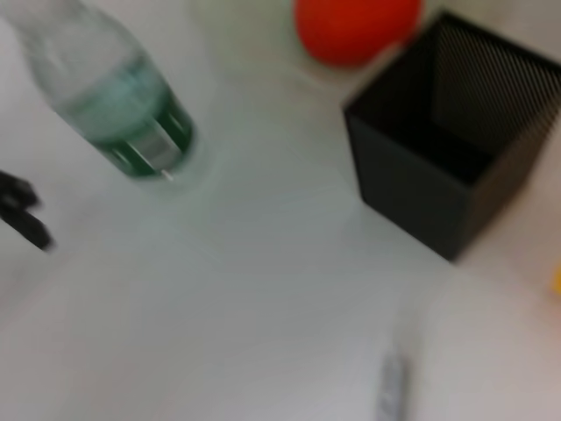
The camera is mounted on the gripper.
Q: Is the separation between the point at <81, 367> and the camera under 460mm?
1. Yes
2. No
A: 1.
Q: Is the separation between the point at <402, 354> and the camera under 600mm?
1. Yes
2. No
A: 1.
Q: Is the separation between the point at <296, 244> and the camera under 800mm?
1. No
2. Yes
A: 2.
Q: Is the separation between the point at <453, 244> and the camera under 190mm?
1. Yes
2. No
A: 2.
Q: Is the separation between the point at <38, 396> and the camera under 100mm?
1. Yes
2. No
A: 2.
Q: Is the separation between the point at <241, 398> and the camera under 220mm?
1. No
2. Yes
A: 1.
